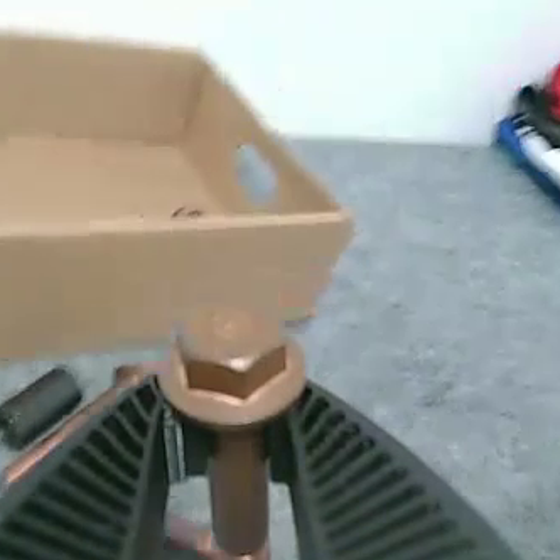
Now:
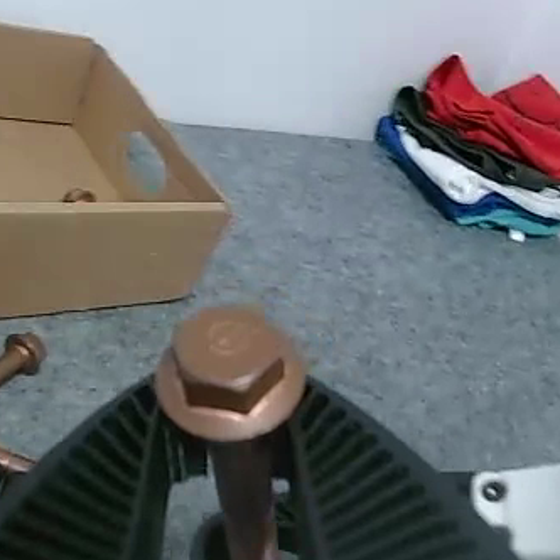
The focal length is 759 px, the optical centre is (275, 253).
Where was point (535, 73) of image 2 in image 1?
out of view
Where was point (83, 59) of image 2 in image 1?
[188, 73]
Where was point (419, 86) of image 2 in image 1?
[541, 85]
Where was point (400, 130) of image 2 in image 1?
[523, 133]
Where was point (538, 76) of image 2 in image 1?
out of view
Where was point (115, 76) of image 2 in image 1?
[219, 88]
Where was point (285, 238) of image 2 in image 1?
[405, 252]
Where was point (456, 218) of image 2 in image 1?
out of view
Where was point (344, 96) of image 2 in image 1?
[460, 98]
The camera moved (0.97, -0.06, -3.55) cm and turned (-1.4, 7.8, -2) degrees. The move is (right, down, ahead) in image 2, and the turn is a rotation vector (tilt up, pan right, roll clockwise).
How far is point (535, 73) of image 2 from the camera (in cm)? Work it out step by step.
Same point in image 1: out of view, so can't triangulate
Depth by eye: about 77.6 cm
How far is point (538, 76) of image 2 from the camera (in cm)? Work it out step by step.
Same point in image 1: out of view, so can't triangulate
Depth by eye: about 77.0 cm
